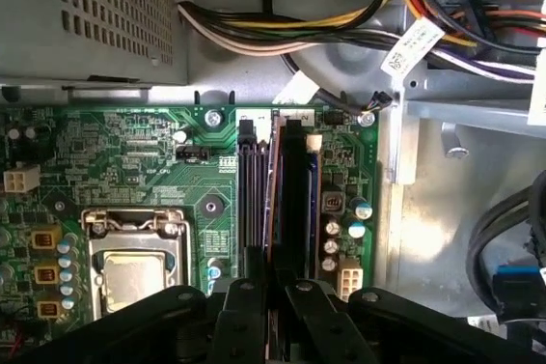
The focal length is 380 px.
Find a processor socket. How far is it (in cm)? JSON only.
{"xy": [139, 245], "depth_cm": 18.7}
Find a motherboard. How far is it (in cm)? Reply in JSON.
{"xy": [70, 211], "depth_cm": 18.9}
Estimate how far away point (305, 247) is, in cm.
16.6
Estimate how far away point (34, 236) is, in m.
0.183
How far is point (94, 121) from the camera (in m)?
0.182
